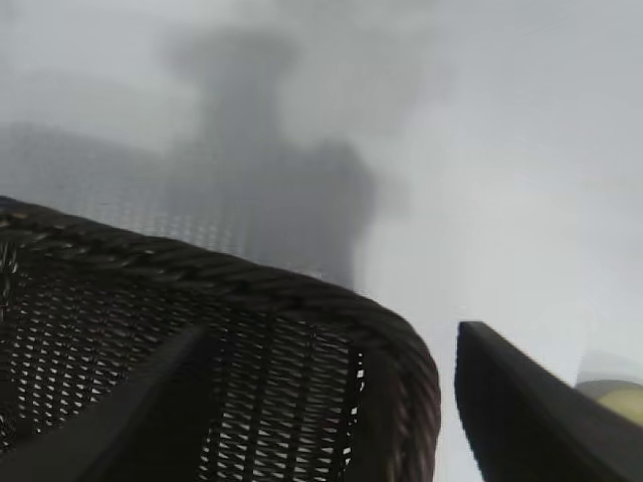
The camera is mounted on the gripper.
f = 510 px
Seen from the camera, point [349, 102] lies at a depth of 328 millimetres.
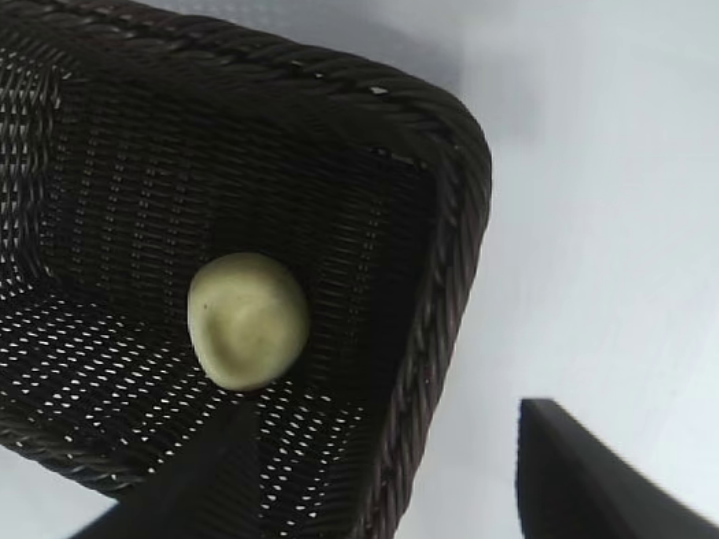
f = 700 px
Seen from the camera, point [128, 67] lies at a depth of 325 millimetres.
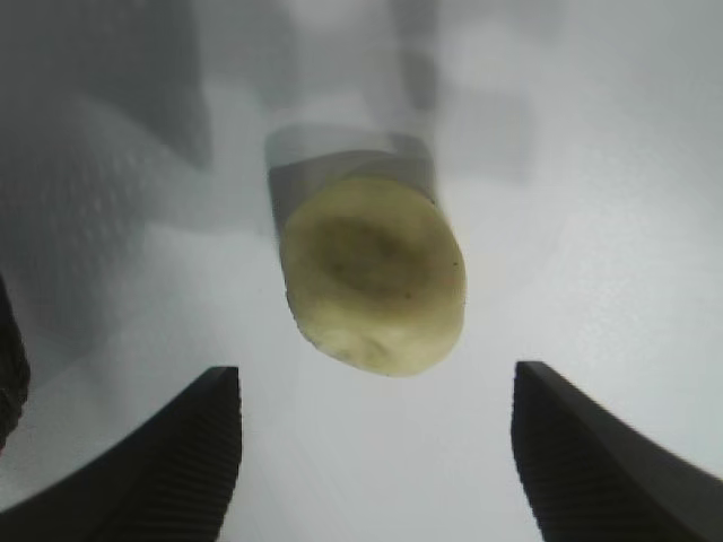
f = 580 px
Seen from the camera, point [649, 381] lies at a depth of 197 millimetres.
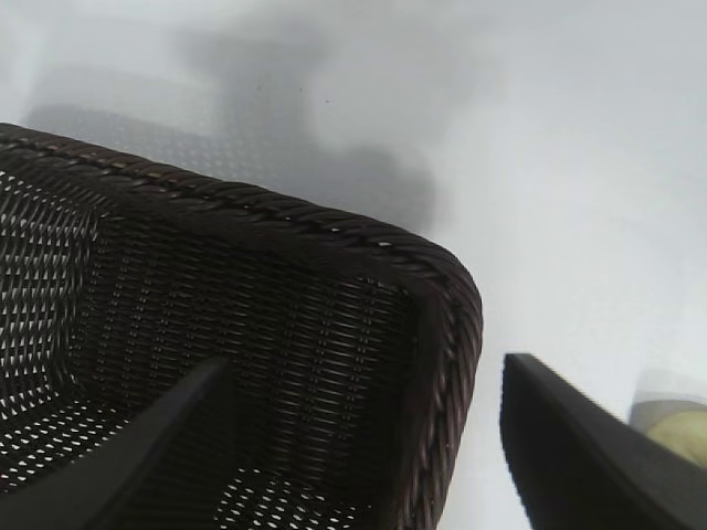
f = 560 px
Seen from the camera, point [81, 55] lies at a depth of 376 millimetres.
